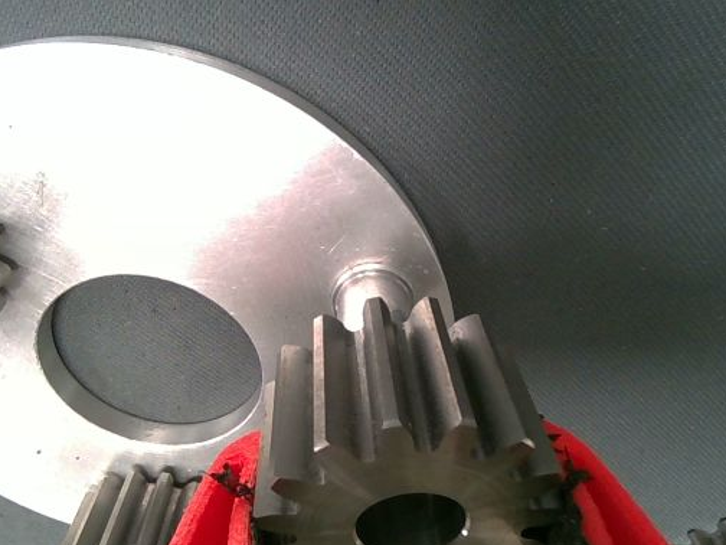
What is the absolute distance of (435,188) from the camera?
0.107m

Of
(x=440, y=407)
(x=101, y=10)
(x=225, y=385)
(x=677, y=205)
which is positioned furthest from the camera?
(x=225, y=385)

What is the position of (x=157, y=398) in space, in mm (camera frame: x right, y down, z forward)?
(-51, 32, 136)

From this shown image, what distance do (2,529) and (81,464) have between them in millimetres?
55

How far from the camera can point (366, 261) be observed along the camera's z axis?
109 mm

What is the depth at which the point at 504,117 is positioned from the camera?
10.1 centimetres

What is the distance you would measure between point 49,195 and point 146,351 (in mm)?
44

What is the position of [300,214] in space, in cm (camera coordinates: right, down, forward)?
(-1.2, -1.1, 10.3)

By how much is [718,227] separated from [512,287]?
0.043 m

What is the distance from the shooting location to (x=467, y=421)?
0.212 ft

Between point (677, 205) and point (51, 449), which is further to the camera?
point (51, 449)

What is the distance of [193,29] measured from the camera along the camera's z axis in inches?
3.61

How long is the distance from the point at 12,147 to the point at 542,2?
9.2 centimetres

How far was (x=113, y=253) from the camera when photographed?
106 millimetres

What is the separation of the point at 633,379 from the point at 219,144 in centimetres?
11.2

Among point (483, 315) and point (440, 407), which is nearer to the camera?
point (440, 407)

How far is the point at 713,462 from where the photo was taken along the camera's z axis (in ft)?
0.512

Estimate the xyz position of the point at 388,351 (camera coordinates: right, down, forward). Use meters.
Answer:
(0.003, 0.011, 0.075)

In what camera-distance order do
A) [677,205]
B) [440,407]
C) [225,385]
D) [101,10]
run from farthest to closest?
[225,385]
[677,205]
[101,10]
[440,407]

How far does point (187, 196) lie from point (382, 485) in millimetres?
61

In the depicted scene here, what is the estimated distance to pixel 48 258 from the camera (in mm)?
105

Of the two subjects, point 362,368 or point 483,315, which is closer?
point 362,368

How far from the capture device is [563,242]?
0.115 m
